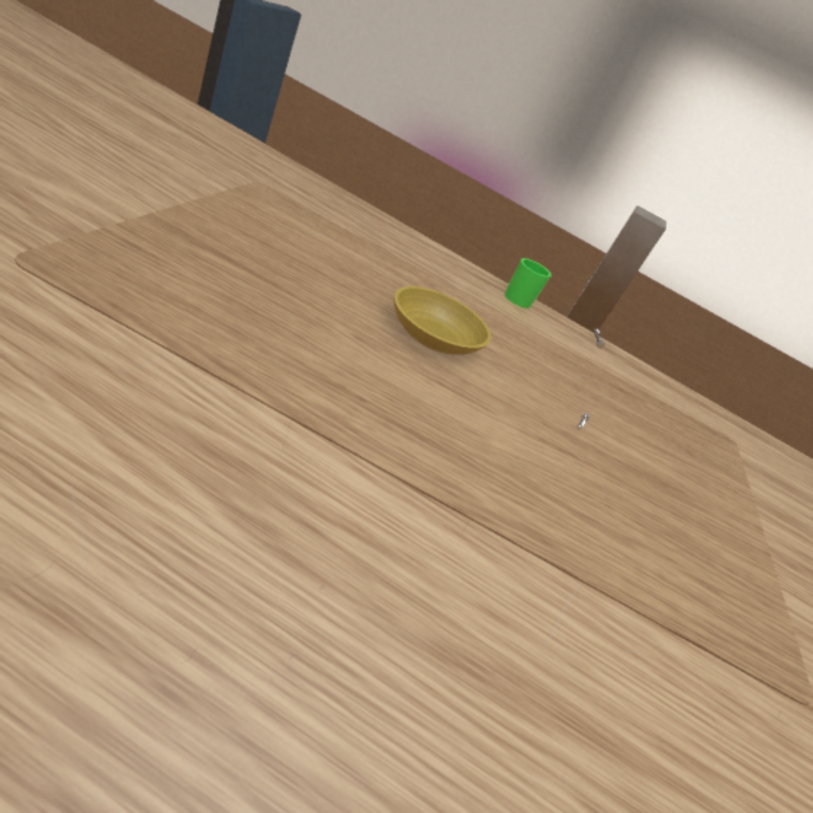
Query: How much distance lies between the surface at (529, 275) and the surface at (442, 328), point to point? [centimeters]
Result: 16
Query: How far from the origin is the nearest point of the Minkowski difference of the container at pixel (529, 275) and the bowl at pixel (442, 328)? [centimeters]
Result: 13
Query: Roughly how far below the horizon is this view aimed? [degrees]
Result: 32
